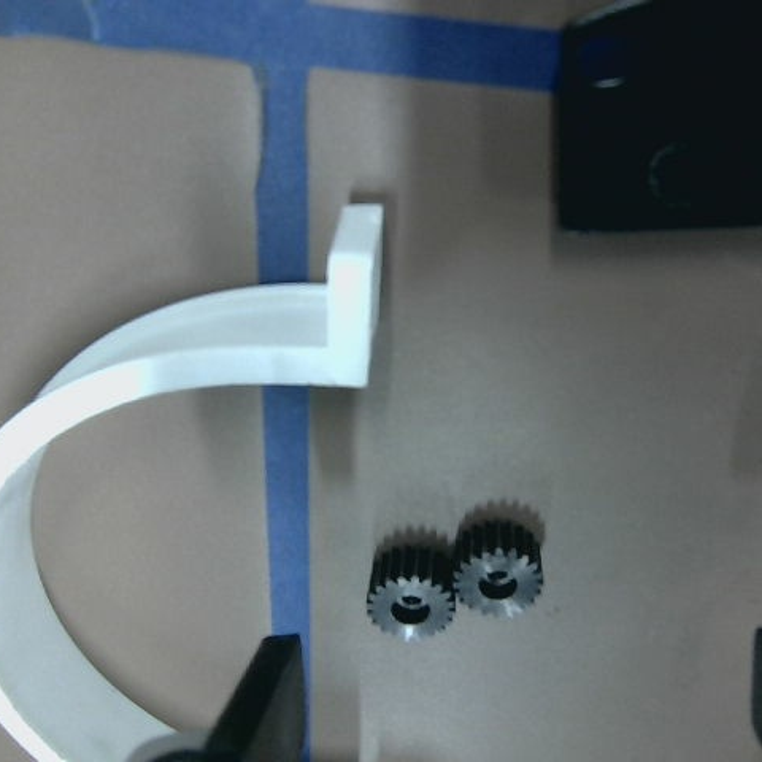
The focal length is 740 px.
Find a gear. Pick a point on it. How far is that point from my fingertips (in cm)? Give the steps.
Where the fingertips would meet: pixel (523, 648), depth ≈ 16.0 cm
Gear: pixel (499, 567), depth ≈ 17.3 cm
Forward = object depth - fingertip depth = 17.3 - 16.0 = 1.3 cm
Right of the fingertips ≈ -0.5 cm
Down from the fingertips ≈ -1.4 cm
Total distance = √(forward² + right² + down²) = √(1.3² + (-0.5)² + (-1.4)²) = 2.0 cm
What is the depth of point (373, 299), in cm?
13.2
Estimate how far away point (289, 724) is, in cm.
13.5
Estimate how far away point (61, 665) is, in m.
0.190
